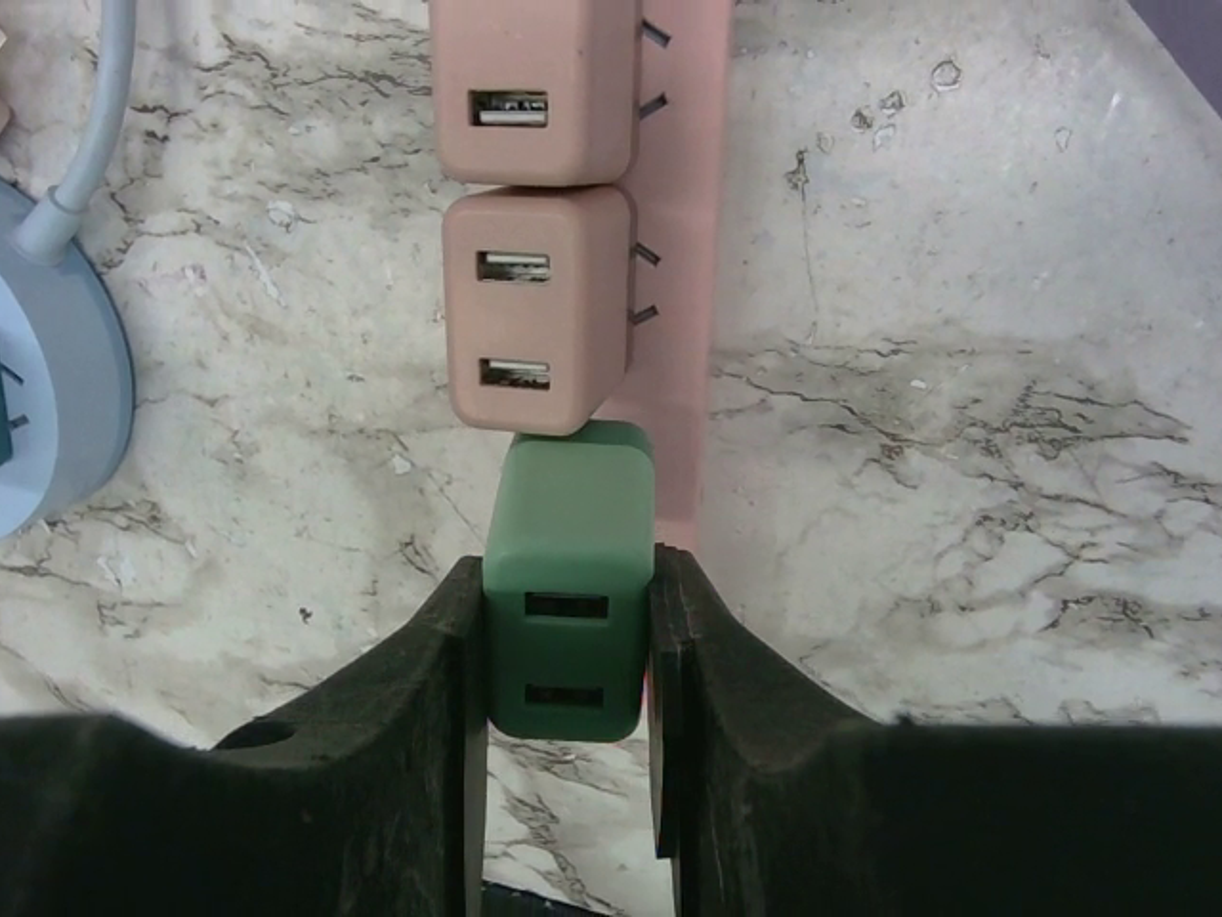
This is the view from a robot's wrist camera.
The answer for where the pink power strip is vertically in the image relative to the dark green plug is up.
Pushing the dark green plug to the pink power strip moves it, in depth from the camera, farther
